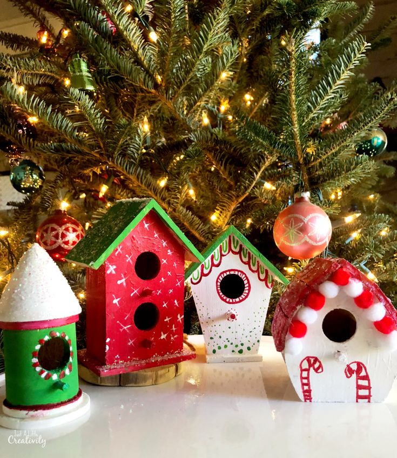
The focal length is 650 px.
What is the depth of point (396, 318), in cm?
63.5
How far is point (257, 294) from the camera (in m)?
0.763
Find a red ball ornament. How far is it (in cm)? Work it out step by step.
Pixel: (302, 229)
Edges: (298, 258), (307, 192)
Apparent size = sqrt((307 - 298)**2 + (258 - 192)**2) = 67 px
Physical size ~ 7.2 cm
Depth = focal length * physical size / apparent size = 650 * 7.2 / 67 = 69.9 cm
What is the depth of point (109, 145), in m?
0.758
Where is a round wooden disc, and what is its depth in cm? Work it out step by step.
Pixel: (133, 376)
Edges: (82, 378), (181, 372)
Apparent size = sqrt((181 - 82)**2 + (378 - 372)**2) = 99 px
Physical size ~ 10.4 cm
Depth = focal length * physical size / apparent size = 650 * 10.4 / 99 = 68.3 cm
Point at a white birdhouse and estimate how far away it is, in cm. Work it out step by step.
Pixel: (233, 297)
Edges: (231, 361), (234, 227)
Apparent size = sqrt((234 - 231)**2 + (361 - 227)**2) = 134 px
Physical size ~ 15.6 cm
Depth = focal length * physical size / apparent size = 650 * 15.6 / 134 = 75.7 cm
